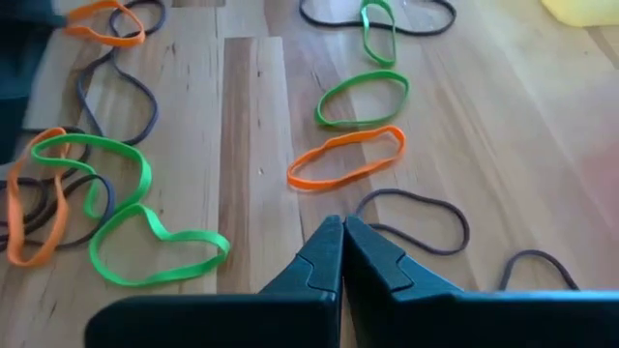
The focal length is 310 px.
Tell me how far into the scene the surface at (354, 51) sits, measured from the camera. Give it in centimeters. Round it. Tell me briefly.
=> It's roughly 24cm from the lens.
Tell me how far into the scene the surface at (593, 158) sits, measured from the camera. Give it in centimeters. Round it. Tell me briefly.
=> It's roughly 21cm from the lens.
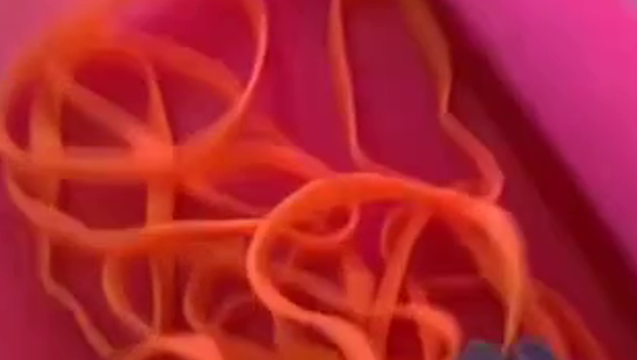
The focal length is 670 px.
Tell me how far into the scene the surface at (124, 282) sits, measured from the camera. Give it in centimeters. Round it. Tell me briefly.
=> It's roughly 16cm from the lens.
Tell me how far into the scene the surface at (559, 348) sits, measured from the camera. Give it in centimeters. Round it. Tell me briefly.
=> It's roughly 13cm from the lens.
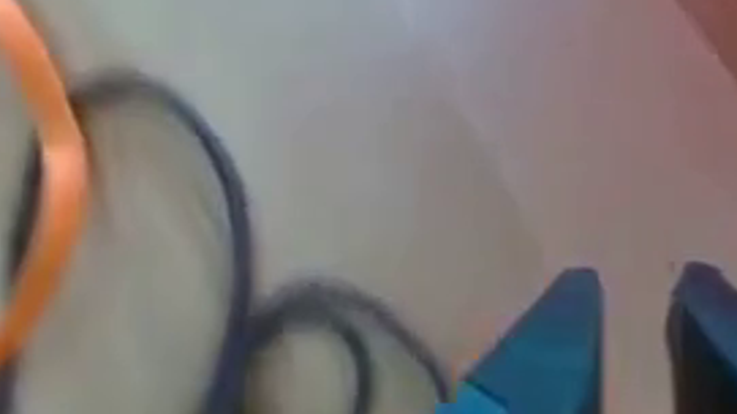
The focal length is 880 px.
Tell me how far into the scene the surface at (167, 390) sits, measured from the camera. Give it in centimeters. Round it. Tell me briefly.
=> It's roughly 16cm from the lens.
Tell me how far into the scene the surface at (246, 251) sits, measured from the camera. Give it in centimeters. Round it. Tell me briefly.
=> It's roughly 16cm from the lens.
